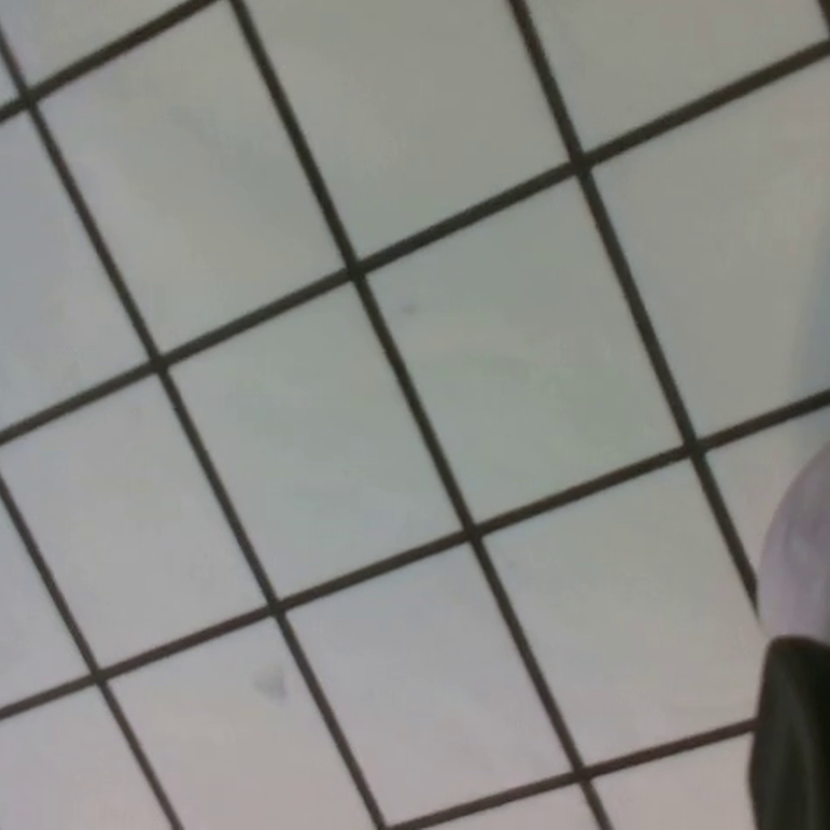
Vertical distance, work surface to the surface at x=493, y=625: 0 millimetres
